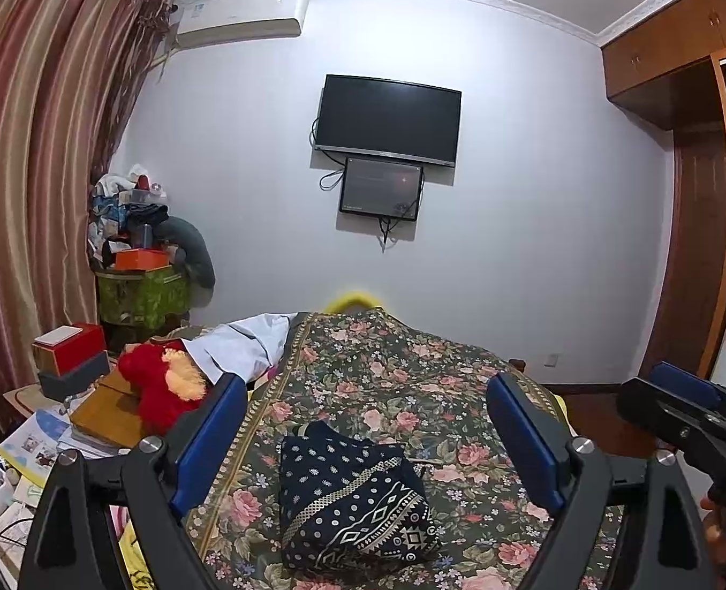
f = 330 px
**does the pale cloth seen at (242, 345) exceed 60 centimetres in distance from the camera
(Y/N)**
Y.

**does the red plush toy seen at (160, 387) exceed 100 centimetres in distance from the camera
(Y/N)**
N.

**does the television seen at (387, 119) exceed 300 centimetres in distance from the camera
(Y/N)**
N.

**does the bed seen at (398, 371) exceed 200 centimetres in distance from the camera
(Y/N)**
N.

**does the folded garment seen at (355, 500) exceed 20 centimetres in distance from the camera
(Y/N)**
Y.

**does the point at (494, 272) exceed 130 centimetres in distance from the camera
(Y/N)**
Y.

